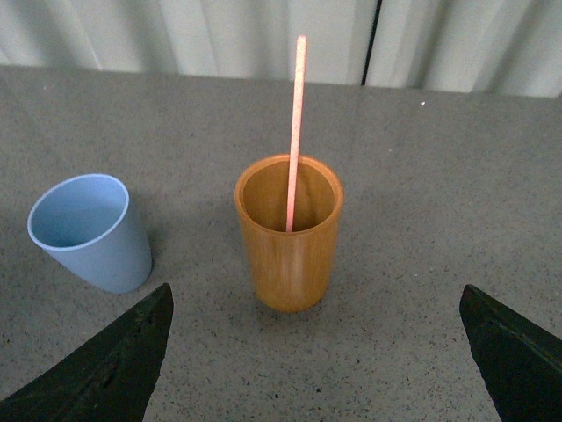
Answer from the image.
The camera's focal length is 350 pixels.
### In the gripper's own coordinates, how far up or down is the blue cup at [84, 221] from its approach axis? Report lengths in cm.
You'd move 9.5 cm down.

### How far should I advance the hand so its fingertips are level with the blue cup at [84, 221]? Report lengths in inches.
Something like 7.8 in.

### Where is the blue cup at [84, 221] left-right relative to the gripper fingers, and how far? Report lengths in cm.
Probably 18.9 cm to the left.

